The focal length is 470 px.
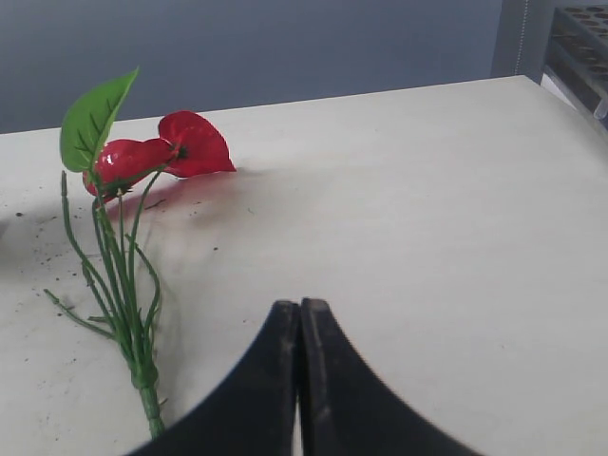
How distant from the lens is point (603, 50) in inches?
18.97

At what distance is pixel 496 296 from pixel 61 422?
30.6 centimetres

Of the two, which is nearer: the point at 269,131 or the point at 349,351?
the point at 349,351

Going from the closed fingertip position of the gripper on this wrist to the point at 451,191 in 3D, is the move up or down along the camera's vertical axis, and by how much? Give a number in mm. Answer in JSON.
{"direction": "up", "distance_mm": 49}

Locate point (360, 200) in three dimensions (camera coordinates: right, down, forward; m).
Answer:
(0.058, -0.008, 0.461)

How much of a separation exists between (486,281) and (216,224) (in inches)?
9.65

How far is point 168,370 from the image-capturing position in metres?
0.32

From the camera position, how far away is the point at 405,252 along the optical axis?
1.293 ft

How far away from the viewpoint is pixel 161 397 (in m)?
0.30

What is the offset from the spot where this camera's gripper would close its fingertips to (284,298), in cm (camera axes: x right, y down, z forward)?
(-1.3, 3.8, 24.4)

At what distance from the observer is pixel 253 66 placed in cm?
93.1

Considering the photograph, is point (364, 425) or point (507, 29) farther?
point (507, 29)

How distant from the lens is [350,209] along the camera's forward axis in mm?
451

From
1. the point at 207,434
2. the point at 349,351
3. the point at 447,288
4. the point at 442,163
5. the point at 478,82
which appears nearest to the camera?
the point at 207,434

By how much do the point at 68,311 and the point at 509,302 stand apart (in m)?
0.34

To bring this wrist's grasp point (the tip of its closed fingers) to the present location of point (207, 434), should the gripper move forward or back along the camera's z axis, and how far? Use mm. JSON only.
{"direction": "back", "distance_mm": 57}

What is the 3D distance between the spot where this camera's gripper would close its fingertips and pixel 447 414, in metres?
0.20

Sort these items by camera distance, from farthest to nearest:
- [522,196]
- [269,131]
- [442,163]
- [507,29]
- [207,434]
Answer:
[507,29] > [269,131] > [442,163] > [522,196] > [207,434]

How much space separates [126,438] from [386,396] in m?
0.26

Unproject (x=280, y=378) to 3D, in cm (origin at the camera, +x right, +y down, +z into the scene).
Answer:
(-0.4, 2.9, 8.0)

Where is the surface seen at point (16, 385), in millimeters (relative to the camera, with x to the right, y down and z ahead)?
(-194, 120, 321)

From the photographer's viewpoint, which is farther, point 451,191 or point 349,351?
point 451,191

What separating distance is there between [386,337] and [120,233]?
0.863ft

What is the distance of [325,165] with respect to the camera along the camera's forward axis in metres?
0.52

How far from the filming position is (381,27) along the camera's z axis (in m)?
0.92

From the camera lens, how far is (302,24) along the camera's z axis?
35.39 inches

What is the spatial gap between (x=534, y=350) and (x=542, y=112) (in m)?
0.37
